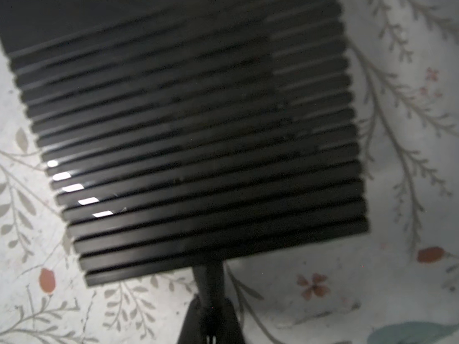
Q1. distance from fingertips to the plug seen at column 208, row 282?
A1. 0.7 inches

